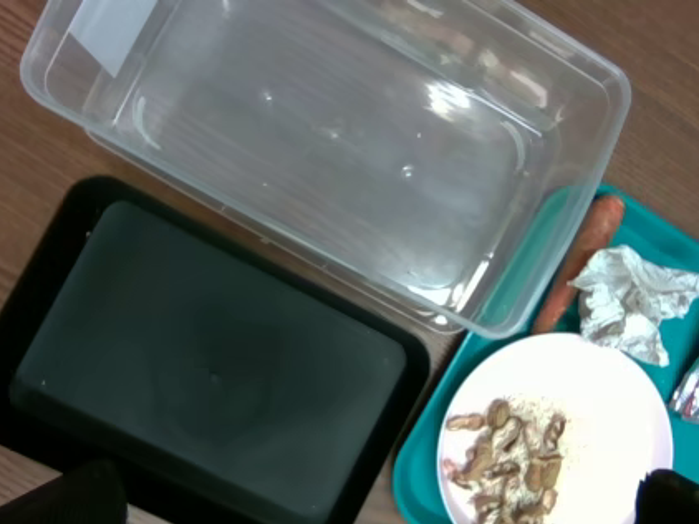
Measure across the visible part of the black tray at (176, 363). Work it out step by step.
Real size ≈ 28.7 cm
Opposite edges: (14, 289), (375, 478)
Size in pixels = √((375 - 14)² + (478 - 289)²) = 407 px
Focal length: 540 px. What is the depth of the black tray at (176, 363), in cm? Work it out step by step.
Depth = focal length × real size / size in pixels = 540 × 28.7 / 407 = 38.1 cm
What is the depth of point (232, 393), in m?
0.392
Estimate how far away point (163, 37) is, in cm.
38.7
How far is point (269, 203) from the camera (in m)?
0.397
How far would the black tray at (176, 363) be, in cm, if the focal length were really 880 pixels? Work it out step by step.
Depth = focal length × real size / size in pixels = 880 × 28.7 / 407 = 62.1 cm
